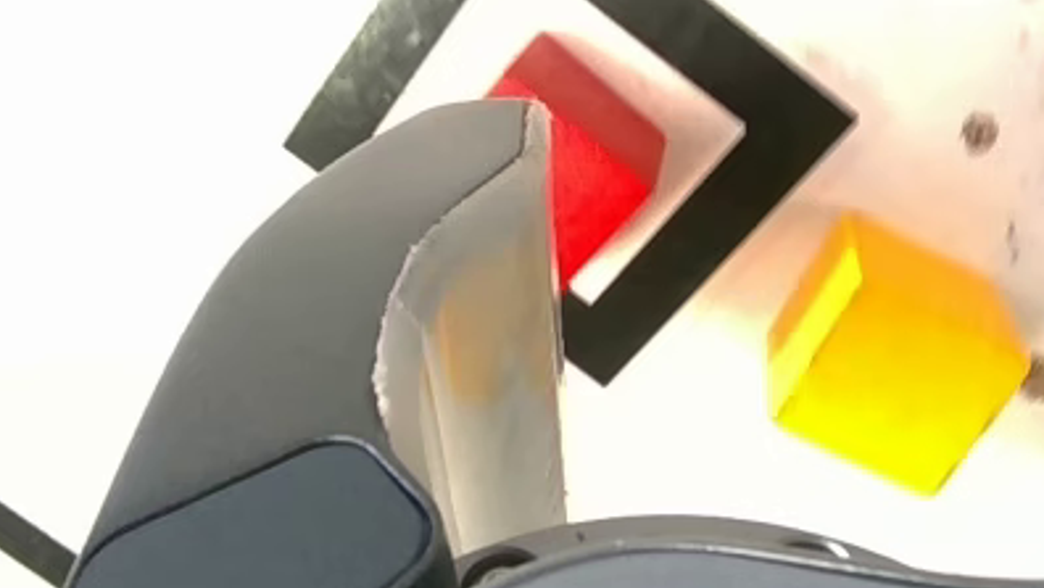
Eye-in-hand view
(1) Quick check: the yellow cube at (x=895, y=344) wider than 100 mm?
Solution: No
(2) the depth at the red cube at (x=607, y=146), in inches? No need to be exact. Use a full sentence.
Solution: The z-distance from the camera to the red cube at (x=607, y=146) is 8 in.
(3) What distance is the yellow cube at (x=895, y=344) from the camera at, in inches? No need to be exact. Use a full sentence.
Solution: From where the picture was taken, the yellow cube at (x=895, y=344) is about 8 in away.
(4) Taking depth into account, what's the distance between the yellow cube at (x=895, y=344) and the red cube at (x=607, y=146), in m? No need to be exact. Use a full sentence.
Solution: As the crow flies, the yellow cube at (x=895, y=344) to the red cube at (x=607, y=146) is 0.07 m.
